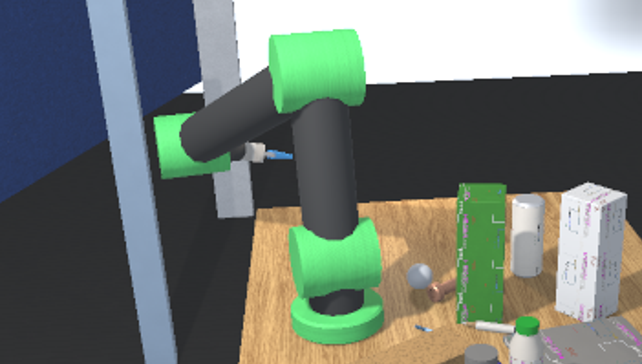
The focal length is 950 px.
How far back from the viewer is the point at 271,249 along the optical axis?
1.73 metres

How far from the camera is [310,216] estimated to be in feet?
4.54

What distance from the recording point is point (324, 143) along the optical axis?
53.22 inches

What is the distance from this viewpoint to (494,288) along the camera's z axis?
140.3 cm

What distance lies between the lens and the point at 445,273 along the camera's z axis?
5.248 ft

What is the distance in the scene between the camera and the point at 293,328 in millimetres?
1445

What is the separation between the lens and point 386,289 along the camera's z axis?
5.108 feet

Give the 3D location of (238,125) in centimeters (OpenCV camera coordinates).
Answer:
(-12.7, -8.7, 150.6)

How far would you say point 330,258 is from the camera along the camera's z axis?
4.489ft

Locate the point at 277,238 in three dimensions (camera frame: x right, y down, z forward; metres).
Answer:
(-0.080, 0.106, 1.774)

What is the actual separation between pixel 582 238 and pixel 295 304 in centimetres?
44.5

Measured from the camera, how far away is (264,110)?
4.721ft

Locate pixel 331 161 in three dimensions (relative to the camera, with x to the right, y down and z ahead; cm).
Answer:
(1.6, -2.8, 135.7)
